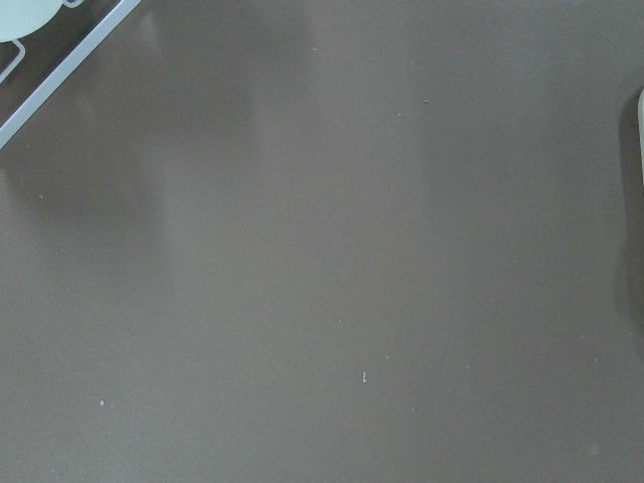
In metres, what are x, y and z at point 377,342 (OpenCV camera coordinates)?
(0.040, 0.071, 0.338)

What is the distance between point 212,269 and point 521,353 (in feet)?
0.763

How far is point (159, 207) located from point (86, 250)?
0.059 m

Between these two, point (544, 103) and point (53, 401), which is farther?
point (544, 103)

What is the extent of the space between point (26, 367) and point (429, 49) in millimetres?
368

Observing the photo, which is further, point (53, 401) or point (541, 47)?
point (541, 47)

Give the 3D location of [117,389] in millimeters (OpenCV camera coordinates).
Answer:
(-144, 102, 329)

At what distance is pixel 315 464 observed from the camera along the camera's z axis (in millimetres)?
333

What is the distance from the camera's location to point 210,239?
1.098ft

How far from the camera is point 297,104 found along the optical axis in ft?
1.116

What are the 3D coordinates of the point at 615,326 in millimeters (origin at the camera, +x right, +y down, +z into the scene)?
(217, 61, 346)

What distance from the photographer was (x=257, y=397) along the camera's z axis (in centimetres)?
33.3

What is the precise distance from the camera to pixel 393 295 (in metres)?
0.339

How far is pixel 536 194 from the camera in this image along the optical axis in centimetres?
34.6

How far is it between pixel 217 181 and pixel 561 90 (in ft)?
0.866

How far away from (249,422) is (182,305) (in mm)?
95

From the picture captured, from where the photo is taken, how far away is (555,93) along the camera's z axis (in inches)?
13.73

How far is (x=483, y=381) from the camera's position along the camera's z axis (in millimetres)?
340

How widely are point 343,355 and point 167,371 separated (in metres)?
0.125

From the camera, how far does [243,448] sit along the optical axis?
331 millimetres
